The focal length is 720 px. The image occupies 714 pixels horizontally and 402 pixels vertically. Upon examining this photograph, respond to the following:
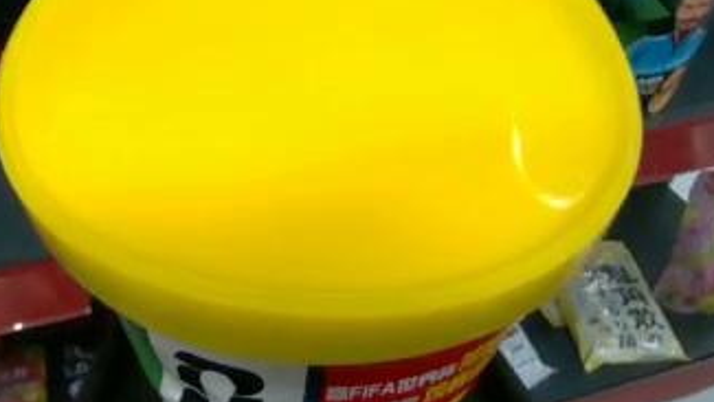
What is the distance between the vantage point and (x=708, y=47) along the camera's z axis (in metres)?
0.648

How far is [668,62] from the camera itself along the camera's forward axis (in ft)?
1.828

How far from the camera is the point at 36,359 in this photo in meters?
0.804

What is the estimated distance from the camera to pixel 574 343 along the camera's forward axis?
947mm

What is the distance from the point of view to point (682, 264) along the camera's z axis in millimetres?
986
